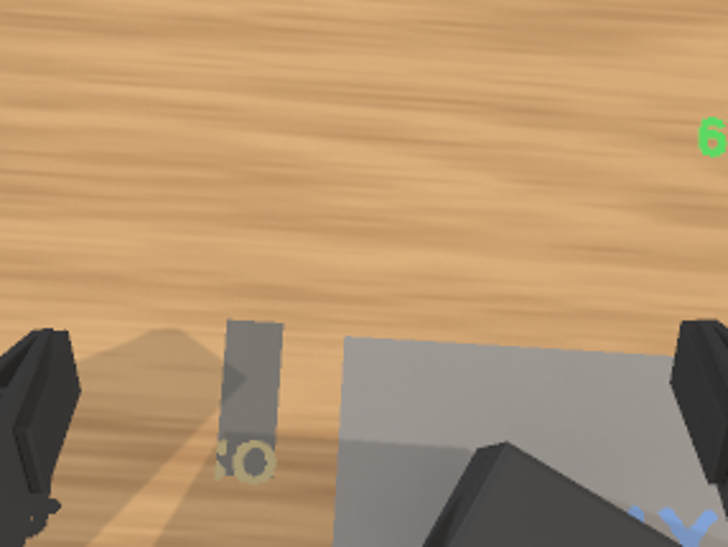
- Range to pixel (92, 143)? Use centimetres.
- Around 20.3 cm
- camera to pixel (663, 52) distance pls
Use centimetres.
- Around 21.4 cm
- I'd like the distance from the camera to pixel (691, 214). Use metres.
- Around 0.208 m
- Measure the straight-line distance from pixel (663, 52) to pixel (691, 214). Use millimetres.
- Around 34 mm
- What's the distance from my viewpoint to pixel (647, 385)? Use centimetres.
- Around 20.0 cm
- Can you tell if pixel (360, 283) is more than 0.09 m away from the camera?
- Yes
